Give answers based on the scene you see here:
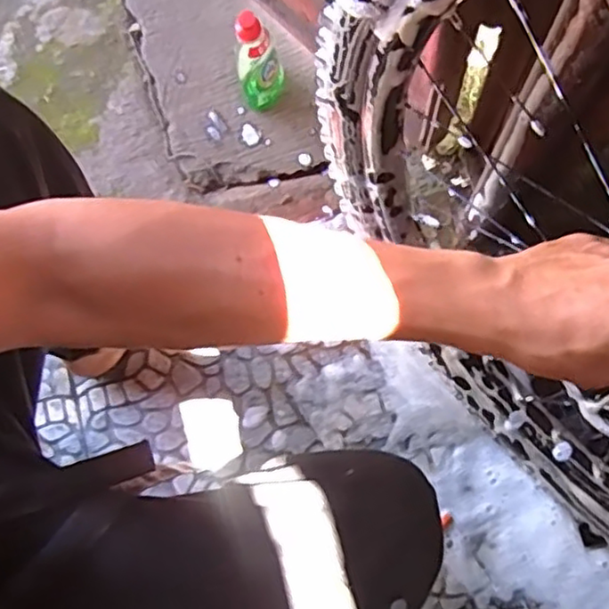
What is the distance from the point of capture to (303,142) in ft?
2.934

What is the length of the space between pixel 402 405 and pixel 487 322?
47.1cm

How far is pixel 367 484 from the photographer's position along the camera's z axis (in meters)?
0.531

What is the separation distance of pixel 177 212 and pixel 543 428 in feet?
1.747

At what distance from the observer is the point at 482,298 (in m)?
0.351

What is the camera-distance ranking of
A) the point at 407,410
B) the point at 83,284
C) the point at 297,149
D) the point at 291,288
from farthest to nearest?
the point at 297,149 > the point at 407,410 > the point at 291,288 > the point at 83,284

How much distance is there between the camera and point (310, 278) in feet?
1.176

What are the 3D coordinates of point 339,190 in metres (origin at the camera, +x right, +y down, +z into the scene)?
(0.036, -0.116, 0.661)

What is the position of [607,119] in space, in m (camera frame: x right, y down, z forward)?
(0.246, -0.150, 0.520)

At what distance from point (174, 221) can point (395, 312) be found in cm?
12.3

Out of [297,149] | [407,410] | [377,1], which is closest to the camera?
[377,1]

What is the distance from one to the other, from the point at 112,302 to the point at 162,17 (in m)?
0.745

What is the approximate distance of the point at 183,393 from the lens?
0.816 m

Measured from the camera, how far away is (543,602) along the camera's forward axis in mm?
757

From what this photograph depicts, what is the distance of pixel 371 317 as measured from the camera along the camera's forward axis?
13.86 inches

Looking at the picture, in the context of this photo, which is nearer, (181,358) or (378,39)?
(378,39)

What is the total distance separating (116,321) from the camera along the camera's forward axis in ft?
1.101

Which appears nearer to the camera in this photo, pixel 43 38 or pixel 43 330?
pixel 43 330

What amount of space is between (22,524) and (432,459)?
493 millimetres

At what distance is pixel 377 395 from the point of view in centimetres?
80.9

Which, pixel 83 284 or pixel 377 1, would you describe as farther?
pixel 377 1

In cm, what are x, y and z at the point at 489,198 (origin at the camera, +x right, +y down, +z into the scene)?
(19.3, -11.0, 67.6)

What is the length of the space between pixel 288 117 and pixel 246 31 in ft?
0.504
